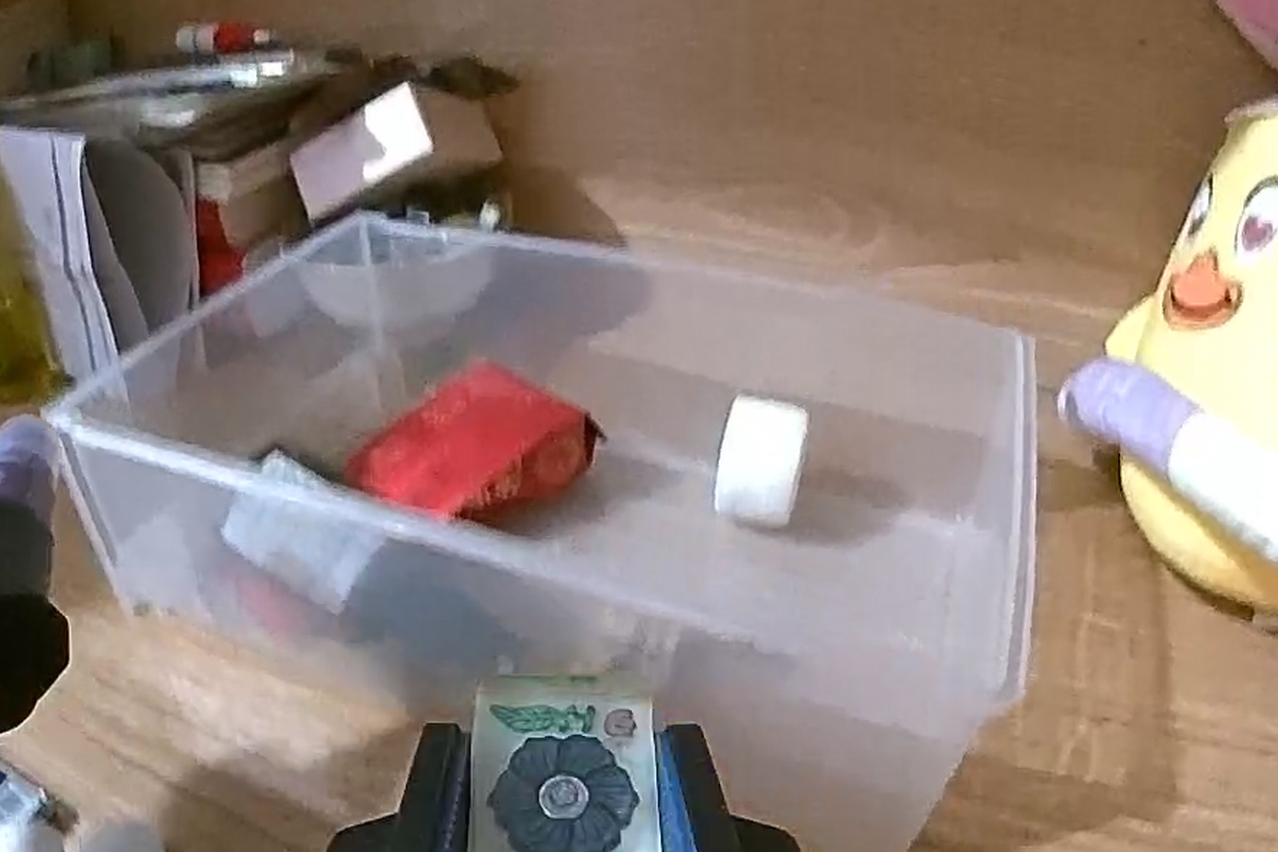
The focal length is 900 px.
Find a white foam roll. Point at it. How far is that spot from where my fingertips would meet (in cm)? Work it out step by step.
Where the fingertips would meet: at (558, 783), depth: about 12.9 cm
White foam roll: at (757, 478), depth: about 27.6 cm
Ahead = object depth - fingertip depth = 27.6 - 12.9 = 14.7 cm
Right of the fingertips: about 6.4 cm
Down from the fingertips: about -5.5 cm
Total distance = sqrt(ahead^2 + right^2 + down^2) = sqrt(14.7^2 + 6.4^2 + (-5.5)^2) = 16.9 cm
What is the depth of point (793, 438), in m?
0.272
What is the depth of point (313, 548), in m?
0.213
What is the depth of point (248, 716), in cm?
24.6
